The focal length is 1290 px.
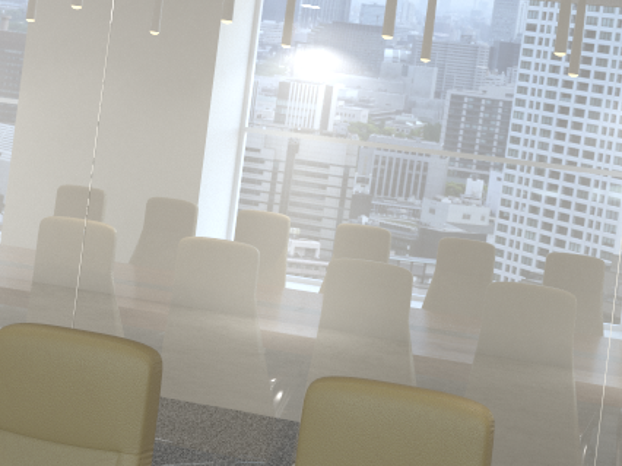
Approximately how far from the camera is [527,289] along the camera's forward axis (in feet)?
15.1

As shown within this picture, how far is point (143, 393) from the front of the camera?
3.07 m

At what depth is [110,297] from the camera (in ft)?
16.4

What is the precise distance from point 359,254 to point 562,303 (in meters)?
0.74

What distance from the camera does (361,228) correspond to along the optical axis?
15.5ft

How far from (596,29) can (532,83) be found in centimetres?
29

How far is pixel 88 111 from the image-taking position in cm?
499

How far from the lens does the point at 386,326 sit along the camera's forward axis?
15.5 feet

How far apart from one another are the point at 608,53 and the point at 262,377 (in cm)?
172

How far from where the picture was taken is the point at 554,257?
15.0 ft

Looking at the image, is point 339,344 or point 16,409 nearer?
point 16,409

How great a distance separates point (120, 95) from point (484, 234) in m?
1.49

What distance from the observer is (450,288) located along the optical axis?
4.66m

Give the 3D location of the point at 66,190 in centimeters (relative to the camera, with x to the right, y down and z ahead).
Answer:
(-95, -17, 503)

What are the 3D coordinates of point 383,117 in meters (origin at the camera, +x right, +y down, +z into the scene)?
(0.26, -0.42, 4.70)

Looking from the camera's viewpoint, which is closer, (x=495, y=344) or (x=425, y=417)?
(x=425, y=417)

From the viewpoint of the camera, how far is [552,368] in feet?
15.0

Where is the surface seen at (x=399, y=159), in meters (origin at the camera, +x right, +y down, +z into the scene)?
(0.32, -0.27, 4.69)

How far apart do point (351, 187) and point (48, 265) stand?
4.08 ft

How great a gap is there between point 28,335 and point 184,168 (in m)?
1.84

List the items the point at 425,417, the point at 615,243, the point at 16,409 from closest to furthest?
1. the point at 425,417
2. the point at 16,409
3. the point at 615,243

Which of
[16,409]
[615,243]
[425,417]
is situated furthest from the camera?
[615,243]

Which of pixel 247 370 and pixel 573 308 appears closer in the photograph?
pixel 573 308
